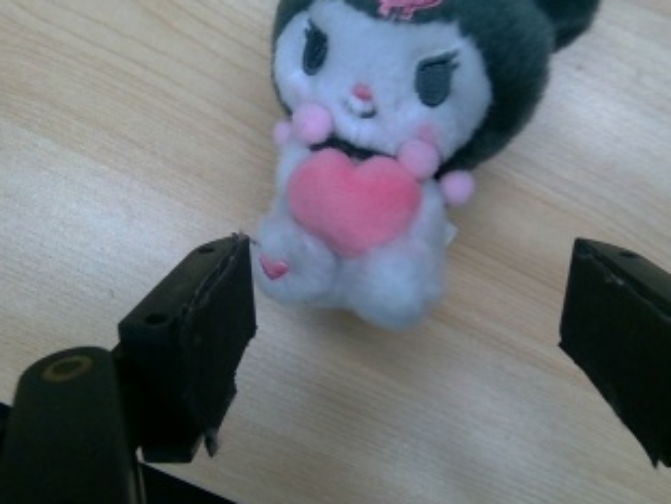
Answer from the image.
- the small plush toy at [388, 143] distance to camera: 113 millimeters
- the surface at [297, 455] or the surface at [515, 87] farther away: the surface at [297, 455]
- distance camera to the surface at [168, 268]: 165 millimeters
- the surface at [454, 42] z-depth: 103 millimeters
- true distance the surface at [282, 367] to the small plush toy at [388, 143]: 91 millimeters
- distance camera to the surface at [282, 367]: 166 millimeters
